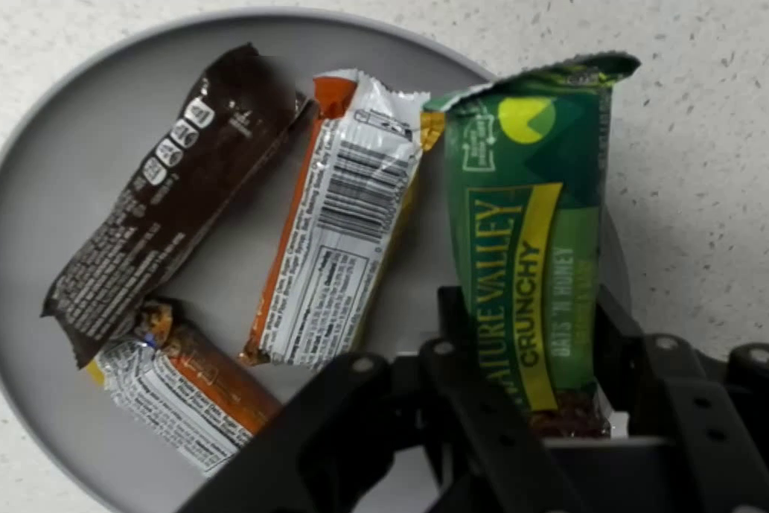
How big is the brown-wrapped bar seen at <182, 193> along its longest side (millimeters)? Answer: I make the brown-wrapped bar seen at <182, 193> about 124 millimeters.
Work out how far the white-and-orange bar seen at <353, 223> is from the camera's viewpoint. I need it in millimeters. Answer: Depth: 190 millimeters.
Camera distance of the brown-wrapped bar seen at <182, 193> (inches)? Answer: Estimated at 7 inches.
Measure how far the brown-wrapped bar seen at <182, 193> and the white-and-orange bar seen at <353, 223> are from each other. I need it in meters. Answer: It comes to 0.06 meters.
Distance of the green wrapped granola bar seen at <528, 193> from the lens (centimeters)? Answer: About 13 centimeters.
